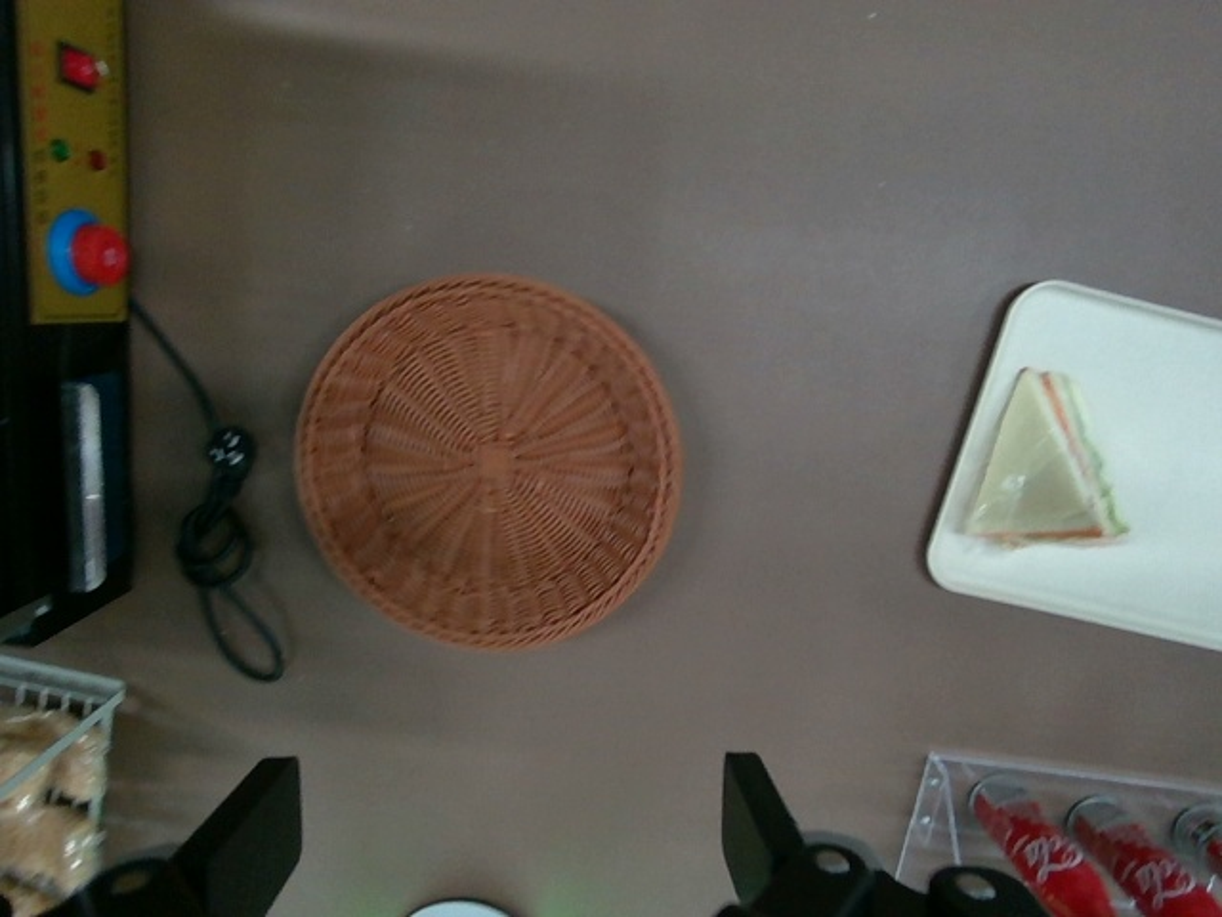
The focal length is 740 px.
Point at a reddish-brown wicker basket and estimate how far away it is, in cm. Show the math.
Location: (489, 463)
Endpoints: (296, 462), (680, 462)
Size in pixels = 680 - 296 = 384 px
True size ≈ 29.3 cm
Distance = focal length · true size / size in pixels = 740 · 29.3 / 384 = 56.5 cm
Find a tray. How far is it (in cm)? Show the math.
Location: (1142, 362)
Endpoints: (1070, 615), (1140, 302)
Size in pixels = √((1140 - 1070)² + (615 - 302)²) = 321 px
True size ≈ 26.7 cm
Distance = focal length · true size / size in pixels = 740 · 26.7 / 321 = 61.6 cm
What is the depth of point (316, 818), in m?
0.690
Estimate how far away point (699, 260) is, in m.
0.581
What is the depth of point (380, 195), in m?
0.571
